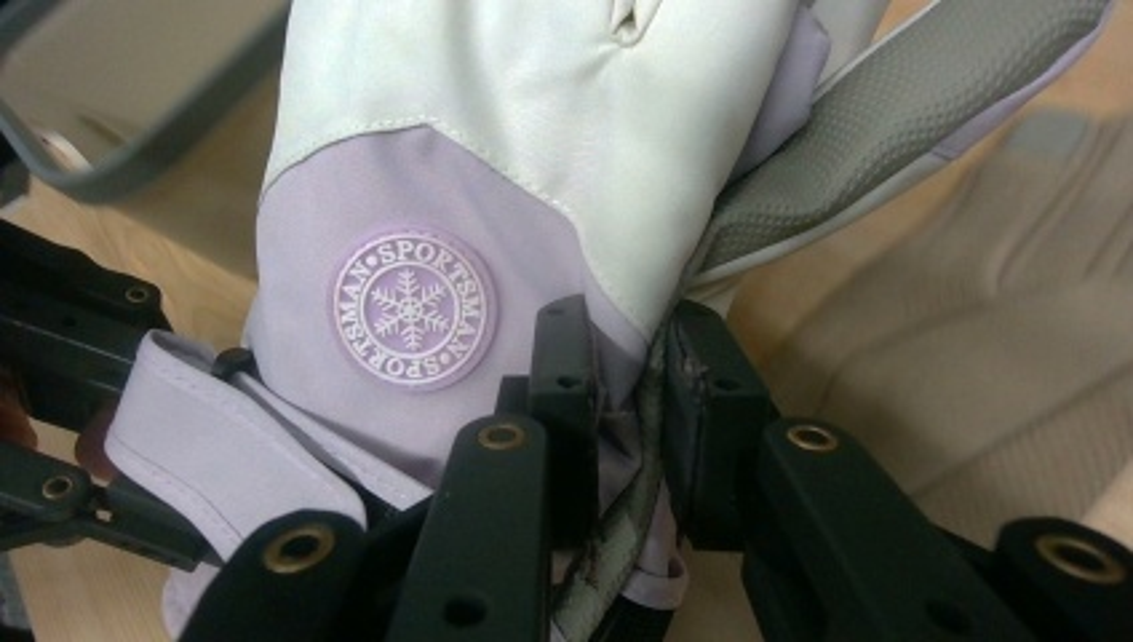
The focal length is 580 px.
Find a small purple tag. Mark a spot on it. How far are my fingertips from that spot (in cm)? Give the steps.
Where the fingertips would meet: at (611, 354), depth ≈ 11.2 cm
Small purple tag: at (415, 314), depth ≈ 11.3 cm
Forward = object depth − fingertip depth = 11.3 − 11.2 = 0.1 cm
Right of the fingertips ≈ -3.8 cm
Down from the fingertips ≈ -0.8 cm
Straight-line distance = √(forward² + right² + down²) = √(0.1² + (-3.8)² + (-0.8)²) = 3.9 cm
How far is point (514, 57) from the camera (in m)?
0.109
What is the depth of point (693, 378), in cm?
8.5
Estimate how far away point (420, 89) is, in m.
0.109
